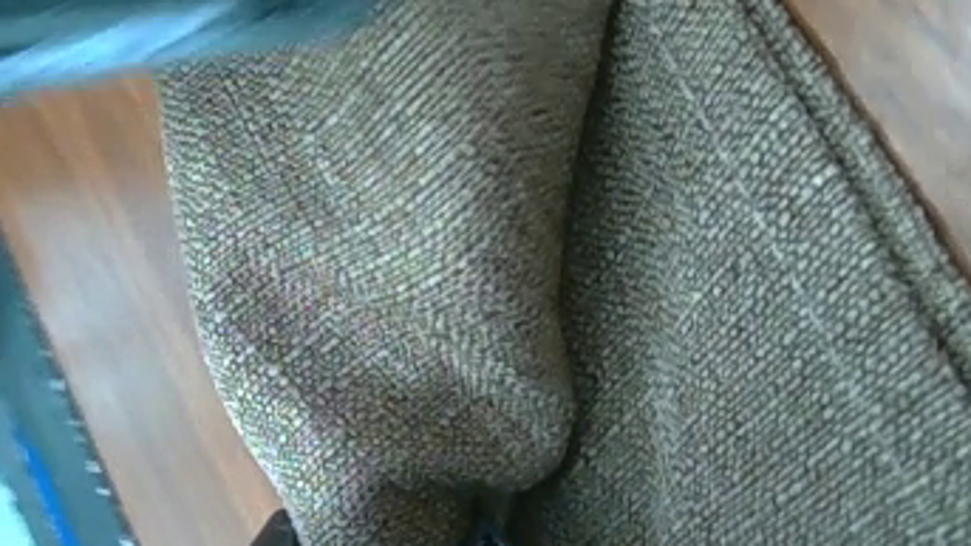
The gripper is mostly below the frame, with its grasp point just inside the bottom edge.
Is 3 cm more than the distance from the fingertips to the cloth at pixel (539, 239)?
[A] No
[B] Yes
[A] No
